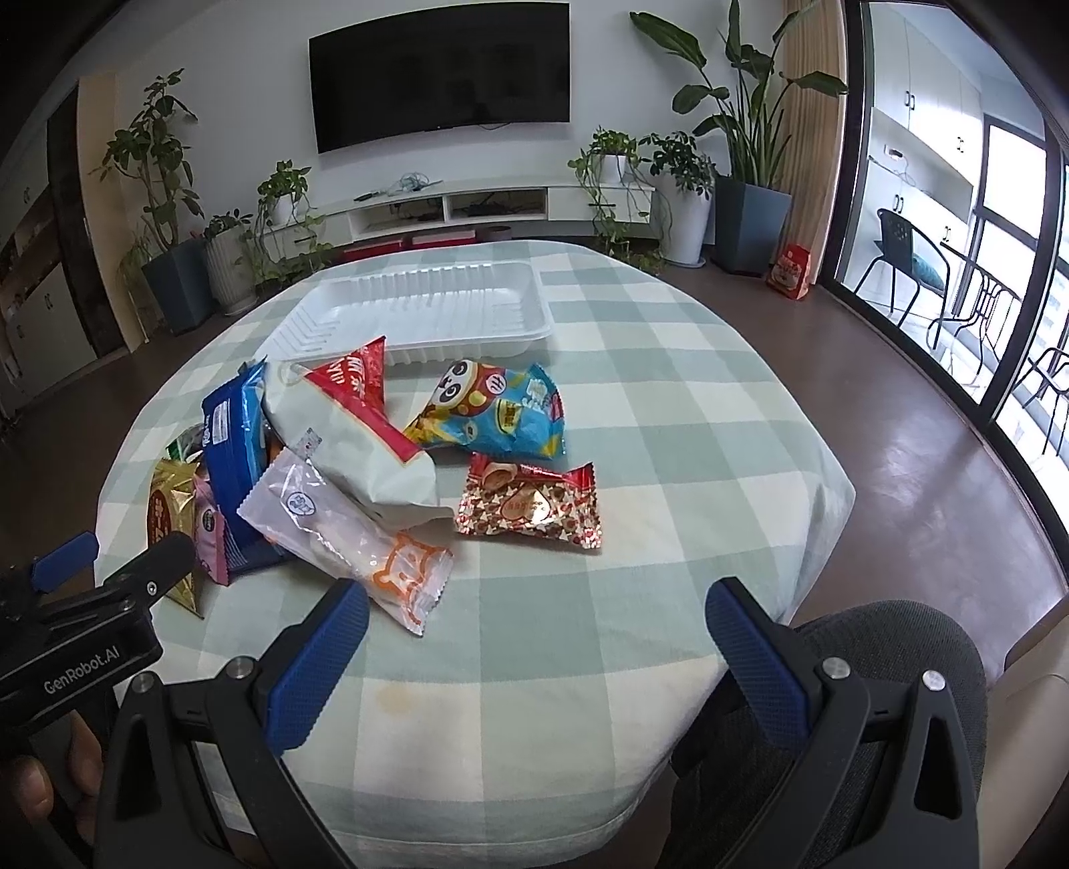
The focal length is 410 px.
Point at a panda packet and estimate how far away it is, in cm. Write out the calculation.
Location: (495, 408)
Endpoints: (426, 406), (564, 415)
Span in pixels = √((564 − 426)² + (415 − 406)²) = 138 px
Real span ≈ 8.2 cm
Depth = focal length × real span ÷ span in pixels = 410 × 8.2 ÷ 138 = 24.4 cm
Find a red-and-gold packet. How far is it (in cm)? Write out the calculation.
Location: (532, 509)
Endpoints: (462, 491), (598, 507)
Span in pixels = √((598 − 462)² + (507 − 491)²) = 137 px
Real span ≈ 7.1 cm
Depth = focal length × real span ÷ span in pixels = 410 × 7.1 ÷ 137 = 21.2 cm
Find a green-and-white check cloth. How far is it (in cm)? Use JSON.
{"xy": [669, 415], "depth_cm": 27.8}
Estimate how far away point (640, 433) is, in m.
0.27
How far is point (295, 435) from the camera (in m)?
0.20
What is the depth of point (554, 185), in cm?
161.2
